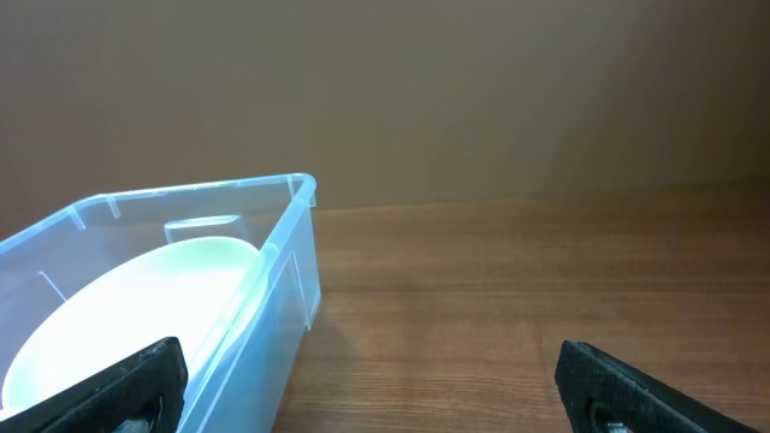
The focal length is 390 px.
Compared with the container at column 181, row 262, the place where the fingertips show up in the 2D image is lower.
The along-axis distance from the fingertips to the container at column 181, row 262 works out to 26.4 centimeters.
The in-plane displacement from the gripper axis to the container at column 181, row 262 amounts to 20.5 centimeters to the left and 13.6 centimeters down.
